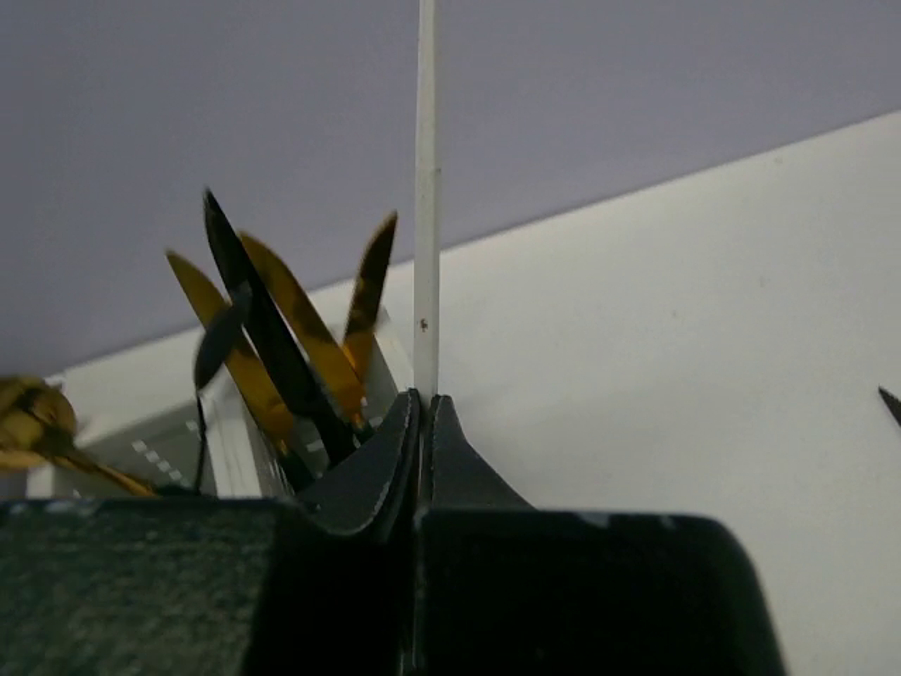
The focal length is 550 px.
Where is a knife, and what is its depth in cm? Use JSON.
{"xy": [271, 337], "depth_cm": 26.4}
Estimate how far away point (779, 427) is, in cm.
37.5
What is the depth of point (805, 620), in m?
0.305
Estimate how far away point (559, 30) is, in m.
0.390
